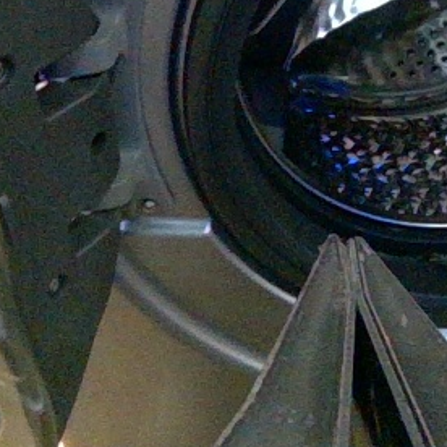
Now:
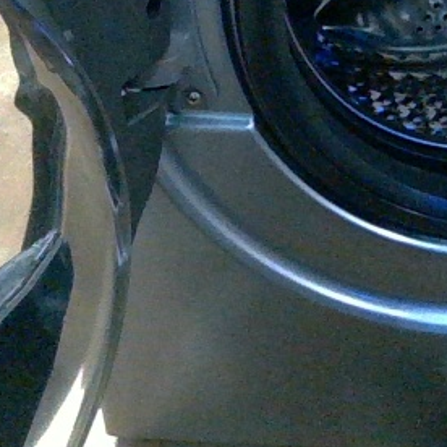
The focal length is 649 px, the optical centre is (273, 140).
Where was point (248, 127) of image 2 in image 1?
[205, 231]
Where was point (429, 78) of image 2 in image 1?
[404, 124]
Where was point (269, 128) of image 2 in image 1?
[227, 230]
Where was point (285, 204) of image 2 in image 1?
[245, 300]
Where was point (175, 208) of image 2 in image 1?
[134, 307]
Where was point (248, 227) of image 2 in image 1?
[209, 321]
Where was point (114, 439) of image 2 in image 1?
out of view
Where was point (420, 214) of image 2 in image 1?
hidden
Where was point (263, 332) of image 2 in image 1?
[228, 415]
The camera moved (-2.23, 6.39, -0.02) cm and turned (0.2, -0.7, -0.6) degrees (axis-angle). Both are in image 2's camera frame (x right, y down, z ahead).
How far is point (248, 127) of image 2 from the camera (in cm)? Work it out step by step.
Match in image 1: (205, 231)
Lens distortion: small
With the camera's turn undone = (205, 231) rotated by (-0.2, 0.7, 0.6) degrees = (212, 233)
Shift in y = 233 - 127 = 106 px
Pixels from centre = 233 - 140 = 93 px
Depth = (focal length · move down - pixels from centre · move ahead) / shift = (649 · 6.39 - 93 · (-0.02)) / 106 = (4147.11 - (-1.86)) / 106 = 4148.97 / 106 = 39.1 cm
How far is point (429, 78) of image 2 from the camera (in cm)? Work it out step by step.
Match in image 1: (404, 124)
Lens distortion: small
With the camera's turn undone = (404, 124) rotated by (-0.2, 0.7, 0.6) degrees = (412, 128)
Shift in y = 128 - 78 = 50 px
Pixels from centre = 128 - 140 = -12 px
Depth = (focal length · move down - pixels from centre · move ahead) / shift = (649 · 6.39 - (-12) · (-0.02)) / 50 = (4147.11 - 0.24) / 50 = 4146.87 / 50 = 82.9 cm
